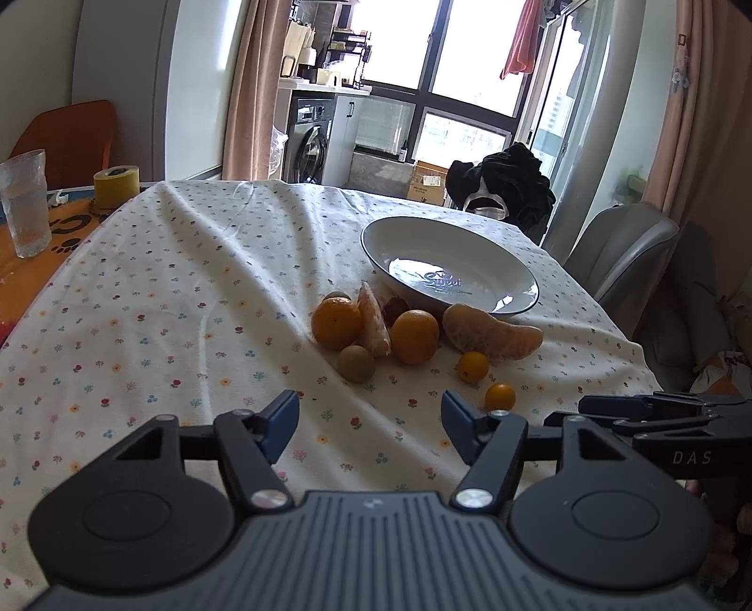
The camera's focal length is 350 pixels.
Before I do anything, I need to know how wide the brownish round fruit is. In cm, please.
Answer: About 2.9 cm.
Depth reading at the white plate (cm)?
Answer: Estimated at 37.6 cm.
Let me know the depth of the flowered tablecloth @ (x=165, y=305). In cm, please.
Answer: Maybe 26.3 cm.
